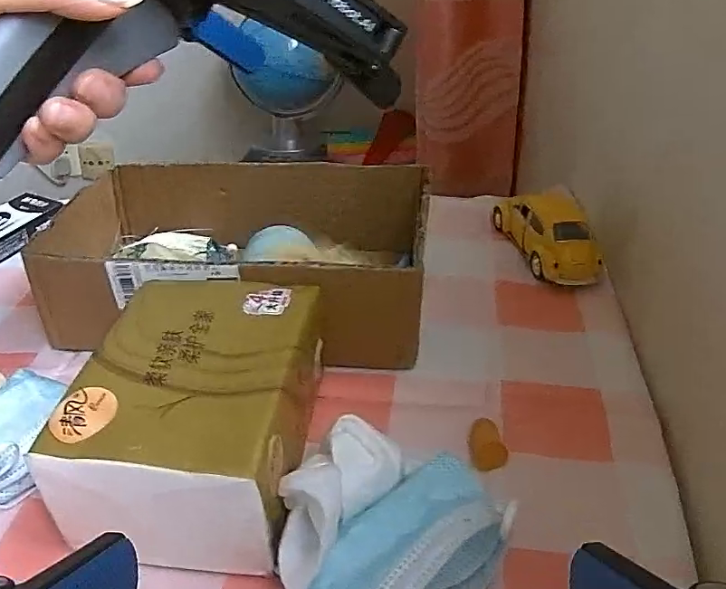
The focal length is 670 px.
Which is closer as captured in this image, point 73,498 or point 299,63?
point 73,498

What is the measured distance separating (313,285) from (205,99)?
3.758 feet

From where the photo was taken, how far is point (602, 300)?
0.429 meters

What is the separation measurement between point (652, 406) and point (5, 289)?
45.3 centimetres

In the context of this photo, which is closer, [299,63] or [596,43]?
[596,43]

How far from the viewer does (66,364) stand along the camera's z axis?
0.379 metres

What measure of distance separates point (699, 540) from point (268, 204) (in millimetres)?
342

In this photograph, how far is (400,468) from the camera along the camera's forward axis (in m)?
0.268

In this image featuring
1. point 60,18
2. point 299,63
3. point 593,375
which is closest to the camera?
point 60,18

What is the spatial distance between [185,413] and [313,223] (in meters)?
0.239

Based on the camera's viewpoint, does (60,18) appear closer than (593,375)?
Yes

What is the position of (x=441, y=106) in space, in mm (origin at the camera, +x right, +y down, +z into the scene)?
(108, -264, 915)

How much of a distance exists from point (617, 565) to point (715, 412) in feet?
0.634

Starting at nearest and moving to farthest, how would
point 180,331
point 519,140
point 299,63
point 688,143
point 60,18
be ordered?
point 60,18 < point 180,331 < point 688,143 < point 519,140 < point 299,63

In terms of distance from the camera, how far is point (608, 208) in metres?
0.475

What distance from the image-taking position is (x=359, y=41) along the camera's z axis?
0.811ft

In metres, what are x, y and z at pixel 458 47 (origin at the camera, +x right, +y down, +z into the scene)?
(0.128, -0.339, 0.873)

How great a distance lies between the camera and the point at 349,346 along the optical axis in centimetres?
35.7

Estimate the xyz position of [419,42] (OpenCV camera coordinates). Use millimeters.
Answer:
(79, -360, 910)

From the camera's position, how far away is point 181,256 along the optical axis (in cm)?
44.5

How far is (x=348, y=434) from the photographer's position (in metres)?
0.270

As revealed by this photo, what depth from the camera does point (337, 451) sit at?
0.861ft

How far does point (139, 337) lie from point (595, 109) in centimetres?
41.0
